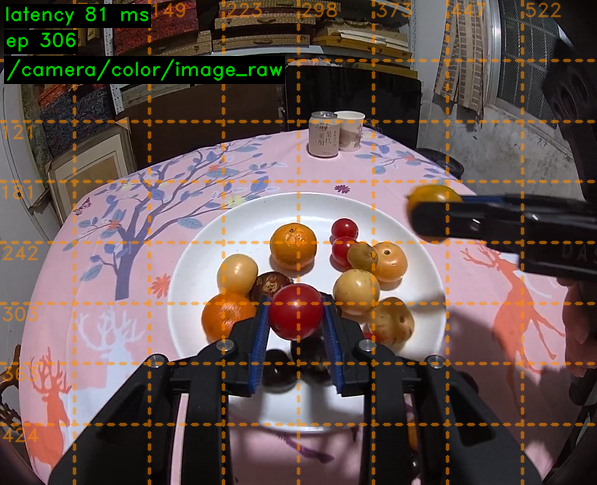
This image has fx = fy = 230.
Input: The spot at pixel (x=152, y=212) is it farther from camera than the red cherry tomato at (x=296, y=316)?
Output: yes
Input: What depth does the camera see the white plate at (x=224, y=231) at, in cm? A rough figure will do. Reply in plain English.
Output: The camera is 25 cm from the white plate at (x=224, y=231).
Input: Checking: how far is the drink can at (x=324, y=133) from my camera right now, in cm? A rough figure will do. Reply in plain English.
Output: Roughly 42 cm from the viewpoint.
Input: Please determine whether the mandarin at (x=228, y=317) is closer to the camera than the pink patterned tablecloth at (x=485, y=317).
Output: yes
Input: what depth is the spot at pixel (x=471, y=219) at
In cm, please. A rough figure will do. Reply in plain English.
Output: The spot at pixel (x=471, y=219) sits about 8 cm away.
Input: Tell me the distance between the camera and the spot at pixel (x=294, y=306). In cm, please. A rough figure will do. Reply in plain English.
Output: Roughly 10 cm from the viewpoint.
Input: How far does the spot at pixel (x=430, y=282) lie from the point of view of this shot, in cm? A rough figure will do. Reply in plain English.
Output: I'd say 20 cm.
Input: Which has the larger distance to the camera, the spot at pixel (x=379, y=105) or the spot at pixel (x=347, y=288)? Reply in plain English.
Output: The spot at pixel (x=379, y=105) is further.
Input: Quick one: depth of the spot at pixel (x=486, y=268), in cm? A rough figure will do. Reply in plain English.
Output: 23 cm, roughly.
